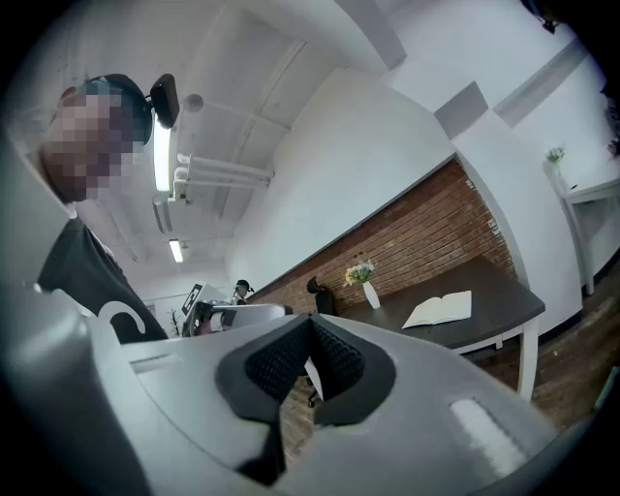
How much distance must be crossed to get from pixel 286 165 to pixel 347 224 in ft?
3.803

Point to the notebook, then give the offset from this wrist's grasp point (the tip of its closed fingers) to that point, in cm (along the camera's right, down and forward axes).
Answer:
(439, 308), offset (53.9, 21.7, 35.7)

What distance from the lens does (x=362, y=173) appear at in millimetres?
1052

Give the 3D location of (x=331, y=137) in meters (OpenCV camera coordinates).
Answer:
(0.195, -1.010, 1.204)

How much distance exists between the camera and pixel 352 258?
1337 mm

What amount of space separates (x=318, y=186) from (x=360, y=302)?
46.71 inches

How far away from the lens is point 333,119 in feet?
3.801

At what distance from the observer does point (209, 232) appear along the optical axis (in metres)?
2.900

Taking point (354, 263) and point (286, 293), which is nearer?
point (354, 263)

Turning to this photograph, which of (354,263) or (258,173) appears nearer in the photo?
(354,263)

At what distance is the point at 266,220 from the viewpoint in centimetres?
213.6

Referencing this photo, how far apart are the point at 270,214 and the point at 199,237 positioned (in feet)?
7.270

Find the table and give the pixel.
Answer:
(494, 315)

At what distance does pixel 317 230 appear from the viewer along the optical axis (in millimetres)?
1446

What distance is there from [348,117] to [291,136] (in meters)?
0.853

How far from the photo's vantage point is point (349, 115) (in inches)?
41.05

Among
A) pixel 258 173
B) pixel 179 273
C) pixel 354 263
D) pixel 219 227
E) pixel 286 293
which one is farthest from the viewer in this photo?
pixel 179 273

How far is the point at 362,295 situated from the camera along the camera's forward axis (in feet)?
4.187

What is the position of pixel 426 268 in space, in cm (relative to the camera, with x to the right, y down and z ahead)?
(83.0, 18.2, 88.7)
